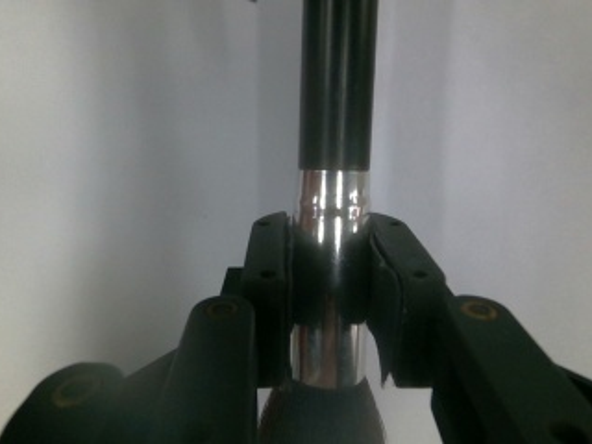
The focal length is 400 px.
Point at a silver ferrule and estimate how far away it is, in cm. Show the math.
Location: (330, 217)
Opposite edges: (328, 387), (332, 171)
Span in the image = √((332 − 328)² + (387 − 171)²) = 216 px
Real span ≈ 4.4 cm
Depth = focal length × real span / span in the image = 400 × 4.4 / 216 = 8.1 cm
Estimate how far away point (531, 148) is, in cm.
14.5
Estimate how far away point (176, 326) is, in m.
0.151
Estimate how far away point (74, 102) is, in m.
0.146
